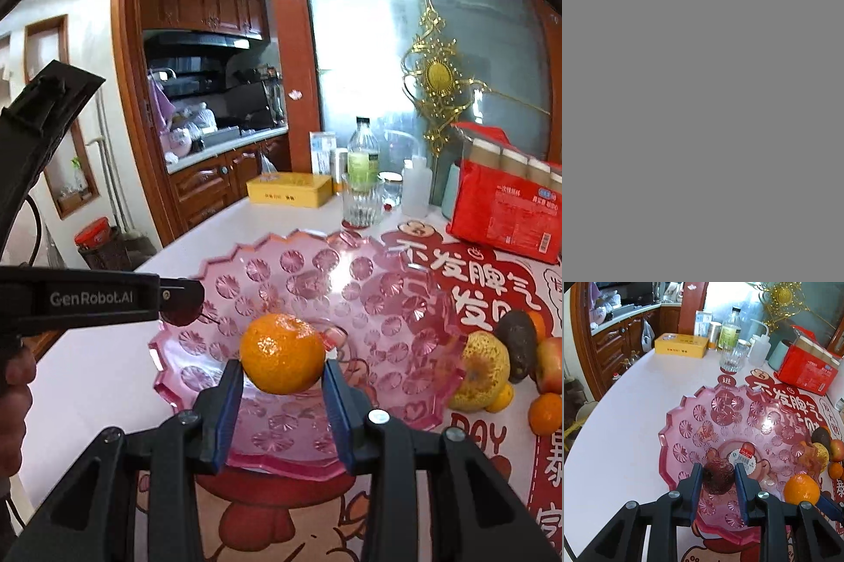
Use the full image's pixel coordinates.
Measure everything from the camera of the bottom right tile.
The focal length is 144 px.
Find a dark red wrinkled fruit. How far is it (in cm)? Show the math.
Position in the image: (717, 479)
Edge pixels: (718, 458), (718, 495)
Apparent size = 495 - 458 = 37 px
Actual size ~ 3.3 cm
Depth = focal length * actual size / apparent size = 144 * 3.3 / 37 = 12.8 cm
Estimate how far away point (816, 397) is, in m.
0.499
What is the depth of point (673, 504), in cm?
7.0
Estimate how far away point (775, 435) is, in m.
0.284
